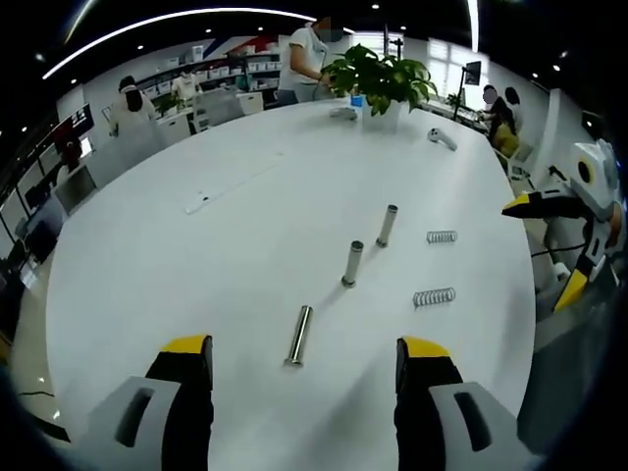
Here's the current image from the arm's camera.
- Identify the one closer to the camera: the toppled silver metal pin @ (299, 335) or the spot at pixel (375, 182).
(a) the toppled silver metal pin @ (299, 335)
(b) the spot at pixel (375, 182)
- a
- Kindly provide the distance between the spot at pixel (416, 252) and the toppled silver metal pin @ (299, 335).
(a) 18.1 cm
(b) 9.0 cm
- a
- What distance is there between the spot at pixel (227, 401) and the spot at pixel (441, 359)?
(a) 30.4 cm
(b) 9.5 cm
(c) 5.3 cm
(d) 17.0 cm
- d
- Using depth, how far is the spot at pixel (375, 182) from the spot at pixel (431, 187)?
(a) 24.7 cm
(b) 48.3 cm
(c) 12.6 cm
(d) 6.4 cm
- c
- Camera-to-spot at pixel (379, 140) range?
(a) 55.1 cm
(b) 94.6 cm
- a
- Estimate depth: the spot at pixel (431, 187).
(a) 36.2 cm
(b) 17.2 cm
(c) 3.9 cm
(d) 8.2 cm
- a
